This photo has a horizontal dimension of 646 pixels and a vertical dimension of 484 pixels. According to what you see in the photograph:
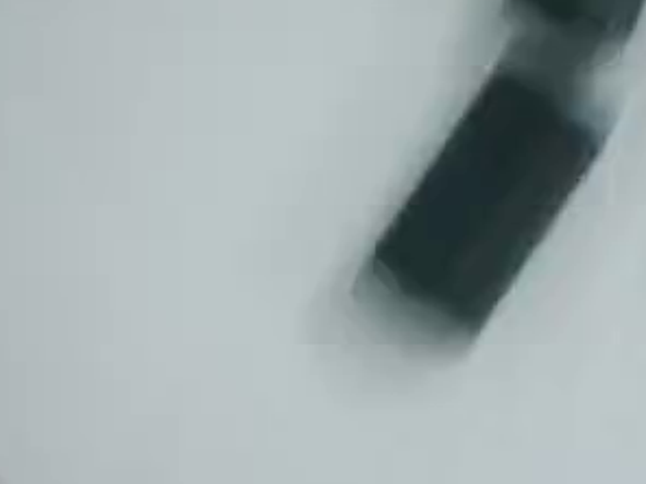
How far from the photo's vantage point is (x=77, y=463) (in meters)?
0.286

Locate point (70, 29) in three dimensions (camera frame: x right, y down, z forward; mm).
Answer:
(-68, -58, 273)

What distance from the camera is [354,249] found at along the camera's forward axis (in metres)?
0.279

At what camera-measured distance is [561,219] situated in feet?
0.916

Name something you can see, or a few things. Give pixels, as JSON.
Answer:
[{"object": "dark sleeve", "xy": [485, 203]}]

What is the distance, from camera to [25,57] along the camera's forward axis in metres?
0.275

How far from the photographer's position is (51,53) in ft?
0.901

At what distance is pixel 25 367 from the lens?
0.930 feet

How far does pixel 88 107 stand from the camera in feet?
0.906

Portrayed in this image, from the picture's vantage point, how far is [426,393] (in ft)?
0.933
